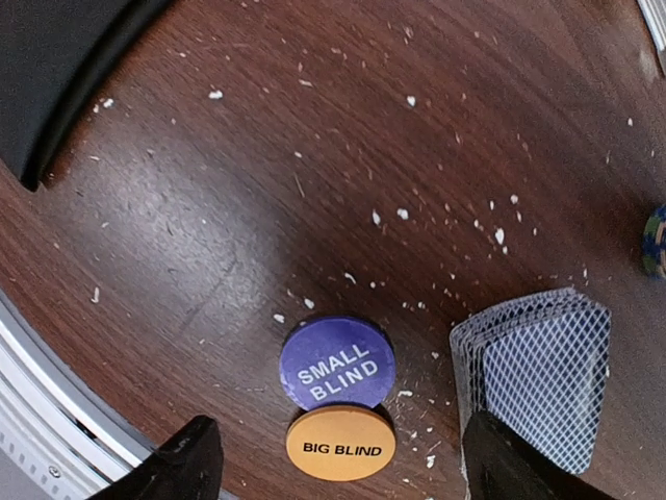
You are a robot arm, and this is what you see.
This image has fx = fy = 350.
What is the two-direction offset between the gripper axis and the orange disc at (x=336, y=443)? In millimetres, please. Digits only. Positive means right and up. -2, -47
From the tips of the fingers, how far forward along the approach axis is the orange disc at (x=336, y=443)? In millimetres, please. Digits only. 31
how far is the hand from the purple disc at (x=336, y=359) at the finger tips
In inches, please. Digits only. 1.7
